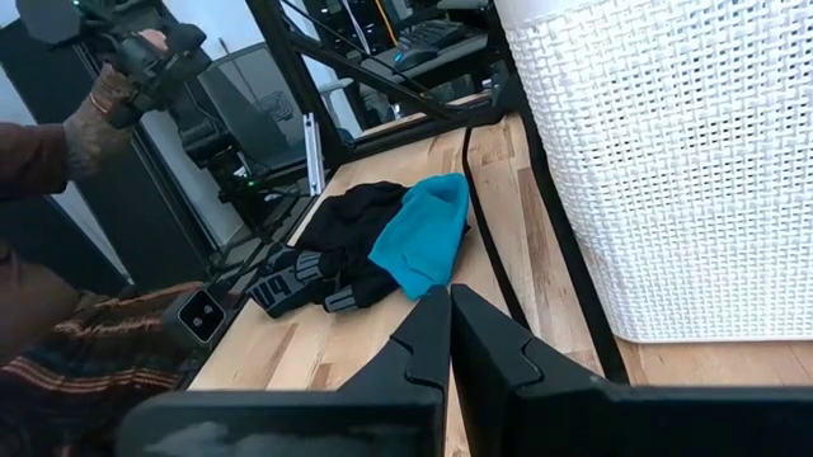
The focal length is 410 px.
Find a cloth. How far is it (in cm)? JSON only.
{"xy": [416, 246], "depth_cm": 37.9}
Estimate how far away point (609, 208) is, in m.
0.189
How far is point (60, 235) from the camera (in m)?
1.836
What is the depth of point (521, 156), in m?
0.525
